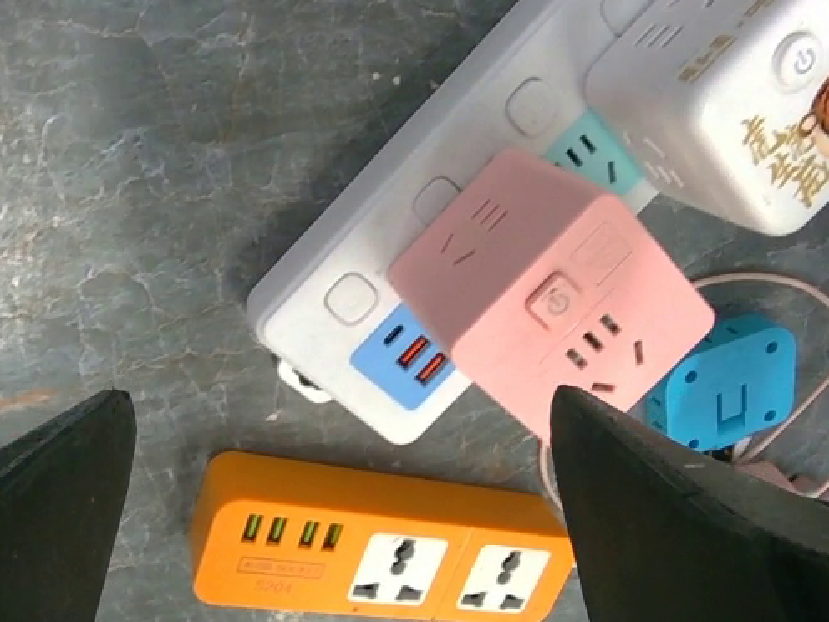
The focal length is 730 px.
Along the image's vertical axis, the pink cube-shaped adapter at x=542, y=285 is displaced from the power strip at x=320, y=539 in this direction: up.
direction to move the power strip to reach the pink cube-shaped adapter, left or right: right
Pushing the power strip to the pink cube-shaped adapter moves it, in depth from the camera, closer
